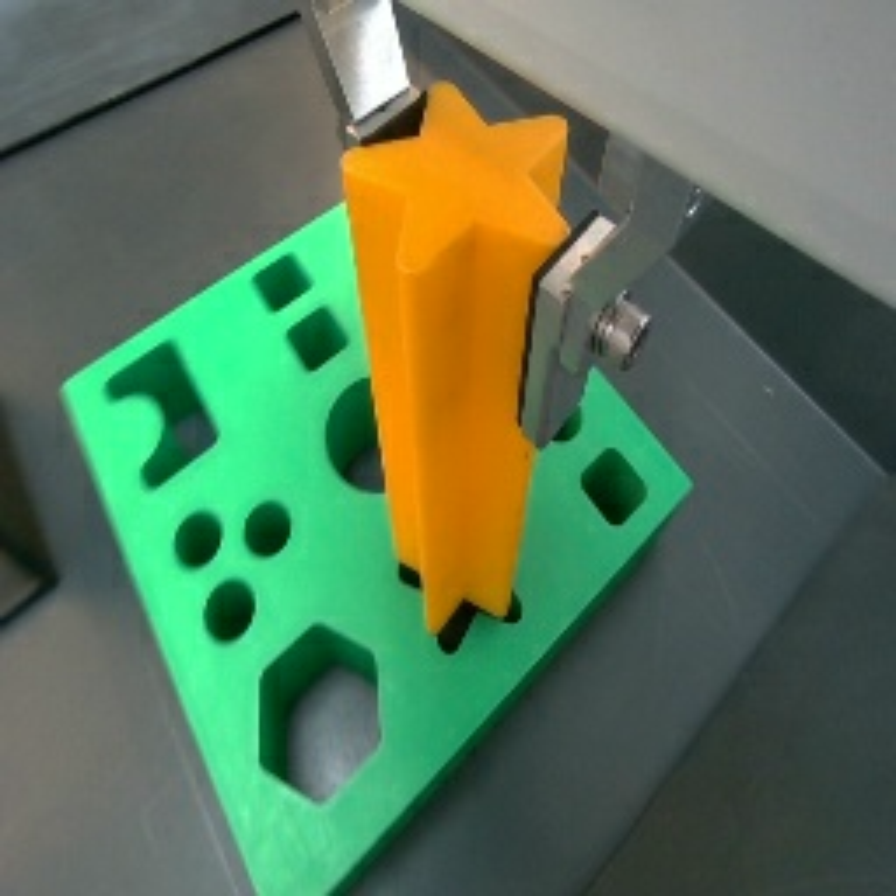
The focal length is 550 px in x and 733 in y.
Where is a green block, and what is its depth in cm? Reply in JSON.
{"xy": [222, 439], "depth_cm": 26.8}
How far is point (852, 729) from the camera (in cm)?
22.4
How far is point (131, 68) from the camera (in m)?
0.451
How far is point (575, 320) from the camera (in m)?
0.106
